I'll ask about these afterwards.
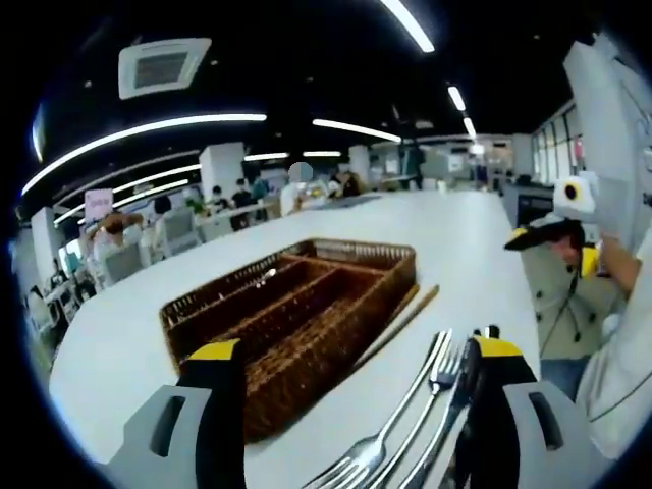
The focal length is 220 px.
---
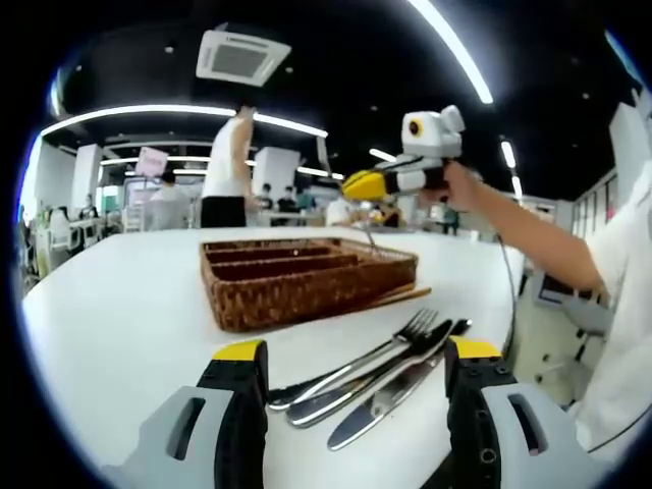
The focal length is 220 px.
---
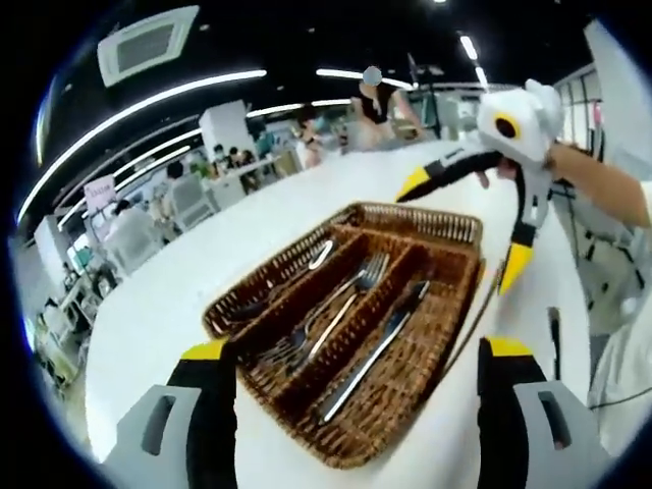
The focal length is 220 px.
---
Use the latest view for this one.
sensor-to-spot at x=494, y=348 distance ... 8.2 cm
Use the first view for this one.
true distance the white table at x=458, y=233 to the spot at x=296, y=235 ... 51.5 cm
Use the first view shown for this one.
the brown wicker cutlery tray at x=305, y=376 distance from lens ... 15.2 cm
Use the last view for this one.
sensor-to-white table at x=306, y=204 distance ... 63.7 cm
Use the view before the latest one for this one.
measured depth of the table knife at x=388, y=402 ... 12.0 cm
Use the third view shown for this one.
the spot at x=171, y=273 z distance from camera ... 45.1 cm
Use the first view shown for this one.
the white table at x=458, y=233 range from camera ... 52.0 cm
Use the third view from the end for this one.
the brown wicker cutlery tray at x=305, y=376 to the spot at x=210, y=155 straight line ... 435.0 cm
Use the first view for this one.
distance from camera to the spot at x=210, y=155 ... 315.5 cm
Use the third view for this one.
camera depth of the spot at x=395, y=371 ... 17.8 cm
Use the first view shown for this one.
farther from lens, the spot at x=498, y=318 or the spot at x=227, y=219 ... the spot at x=227, y=219
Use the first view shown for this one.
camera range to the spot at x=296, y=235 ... 73.1 cm
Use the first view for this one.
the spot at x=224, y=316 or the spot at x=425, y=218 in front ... the spot at x=224, y=316
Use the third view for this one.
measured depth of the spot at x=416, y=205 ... 48.2 cm
